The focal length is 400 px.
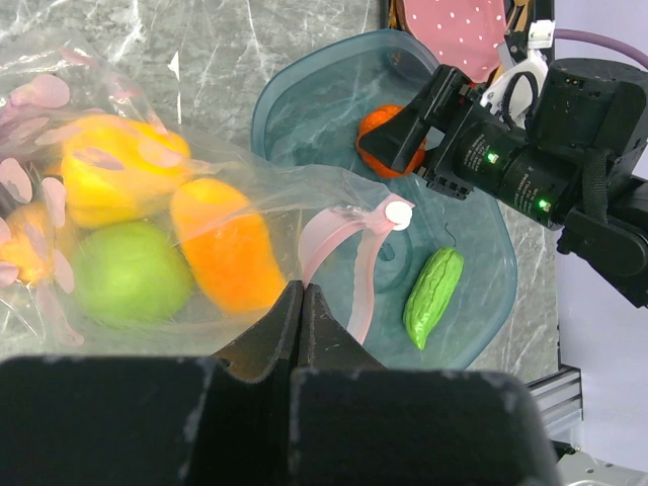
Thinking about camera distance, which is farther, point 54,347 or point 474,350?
point 474,350

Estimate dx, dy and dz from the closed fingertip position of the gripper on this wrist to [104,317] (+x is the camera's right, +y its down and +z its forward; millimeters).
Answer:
(-141, 31, 116)

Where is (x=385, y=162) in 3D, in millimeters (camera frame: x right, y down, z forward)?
(60, -80, 381)

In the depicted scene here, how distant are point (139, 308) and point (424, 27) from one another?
1.555 ft

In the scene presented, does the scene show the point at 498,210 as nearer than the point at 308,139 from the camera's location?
No

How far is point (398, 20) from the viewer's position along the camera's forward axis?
48.9 cm

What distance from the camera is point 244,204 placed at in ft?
0.929

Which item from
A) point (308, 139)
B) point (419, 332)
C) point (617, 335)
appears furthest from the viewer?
point (617, 335)

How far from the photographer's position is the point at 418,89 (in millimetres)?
513

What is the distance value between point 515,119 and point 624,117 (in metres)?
0.119

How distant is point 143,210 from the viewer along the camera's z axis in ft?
0.898

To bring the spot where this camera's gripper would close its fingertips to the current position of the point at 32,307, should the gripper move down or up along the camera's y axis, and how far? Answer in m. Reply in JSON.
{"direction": "down", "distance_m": 0.029}

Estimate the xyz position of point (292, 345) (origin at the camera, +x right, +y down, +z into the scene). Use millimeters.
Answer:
(-7, 22, 89)

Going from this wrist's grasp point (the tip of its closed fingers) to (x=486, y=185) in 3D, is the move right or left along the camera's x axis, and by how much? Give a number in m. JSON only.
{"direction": "right", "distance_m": 0.148}

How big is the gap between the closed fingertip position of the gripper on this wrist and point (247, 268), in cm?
13.9

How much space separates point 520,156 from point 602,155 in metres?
0.060

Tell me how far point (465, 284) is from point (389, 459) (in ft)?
1.855

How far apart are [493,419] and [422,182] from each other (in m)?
0.512

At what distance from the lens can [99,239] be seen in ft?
0.869

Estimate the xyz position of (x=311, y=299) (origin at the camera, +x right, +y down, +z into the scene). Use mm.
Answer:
(-3, 17, 123)

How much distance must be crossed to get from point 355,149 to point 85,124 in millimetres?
283

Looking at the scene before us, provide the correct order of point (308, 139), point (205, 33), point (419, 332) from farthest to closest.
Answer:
point (419, 332) → point (308, 139) → point (205, 33)

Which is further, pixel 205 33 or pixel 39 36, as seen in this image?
pixel 205 33

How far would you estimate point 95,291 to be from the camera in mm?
259

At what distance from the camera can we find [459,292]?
0.552 meters

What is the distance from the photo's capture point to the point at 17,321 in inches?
12.27

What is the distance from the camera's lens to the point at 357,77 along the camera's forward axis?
469 millimetres
